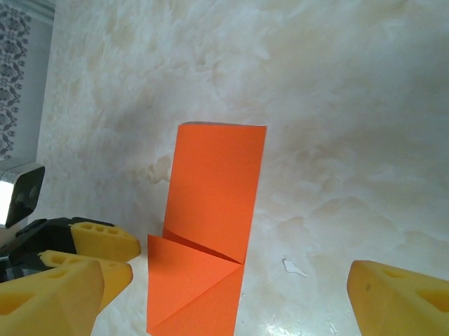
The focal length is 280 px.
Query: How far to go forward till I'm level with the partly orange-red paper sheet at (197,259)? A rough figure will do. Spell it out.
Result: ten centimetres
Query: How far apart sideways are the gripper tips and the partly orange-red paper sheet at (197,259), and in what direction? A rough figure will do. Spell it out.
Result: left two centimetres
